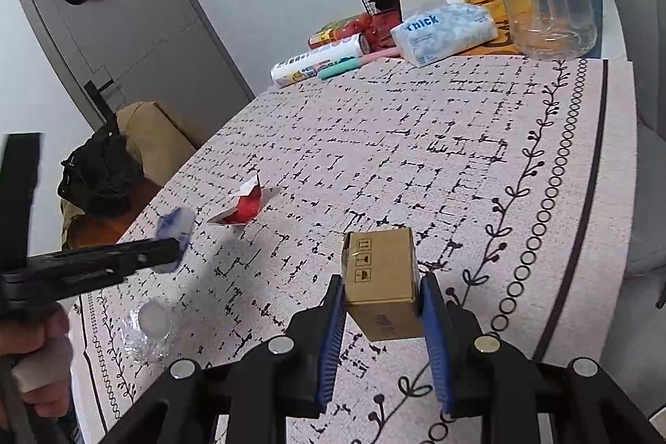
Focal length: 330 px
**Question:** Would a 10 mm slot accommodate the small brown cardboard box at pixel x=379, y=262 widthwise? Reply YES or NO.
**Answer:** NO

**Question:** the tissue pack at pixel x=445, y=30 or the small brown cardboard box at pixel x=379, y=262 nearer to camera
**Answer:** the small brown cardboard box

